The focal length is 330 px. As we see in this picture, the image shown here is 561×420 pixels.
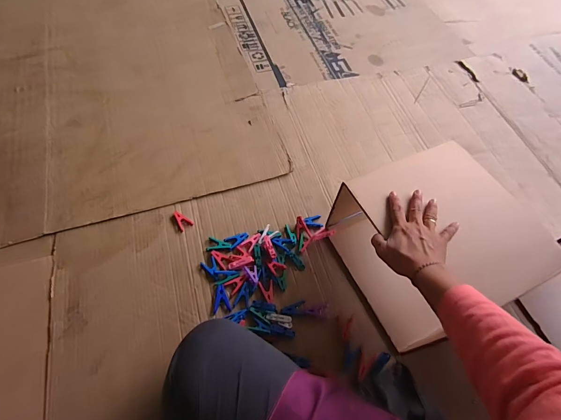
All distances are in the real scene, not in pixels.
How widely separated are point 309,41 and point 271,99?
12.20 inches

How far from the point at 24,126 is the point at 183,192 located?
0.486 metres

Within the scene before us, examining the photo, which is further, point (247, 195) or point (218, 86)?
point (218, 86)

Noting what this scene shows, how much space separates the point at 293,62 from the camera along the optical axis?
1041mm

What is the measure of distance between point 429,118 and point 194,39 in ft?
2.541

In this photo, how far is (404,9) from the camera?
1215 mm

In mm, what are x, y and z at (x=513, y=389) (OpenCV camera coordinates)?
(224, 173, 314)

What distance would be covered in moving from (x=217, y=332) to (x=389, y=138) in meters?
0.686

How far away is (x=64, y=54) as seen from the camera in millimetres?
1019

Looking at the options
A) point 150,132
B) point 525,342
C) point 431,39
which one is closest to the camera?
point 525,342

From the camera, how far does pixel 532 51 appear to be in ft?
3.664

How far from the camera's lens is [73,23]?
3.590 feet

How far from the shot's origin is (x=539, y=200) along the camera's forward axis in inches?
32.72

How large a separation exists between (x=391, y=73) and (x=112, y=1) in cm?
99.8

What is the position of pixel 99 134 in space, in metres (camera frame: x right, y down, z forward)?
(-0.471, -0.198, 0.854)

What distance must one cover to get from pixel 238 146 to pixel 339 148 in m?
0.268

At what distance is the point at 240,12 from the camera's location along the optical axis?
1.154 m

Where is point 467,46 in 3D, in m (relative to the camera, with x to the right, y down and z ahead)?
(0.633, -0.555, 1.110)

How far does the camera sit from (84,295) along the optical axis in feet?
2.091

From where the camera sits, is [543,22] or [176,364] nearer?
[176,364]

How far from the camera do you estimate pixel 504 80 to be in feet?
3.346

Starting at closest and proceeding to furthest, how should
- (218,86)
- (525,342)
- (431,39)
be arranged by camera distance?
(525,342) < (218,86) < (431,39)

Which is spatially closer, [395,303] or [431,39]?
[395,303]
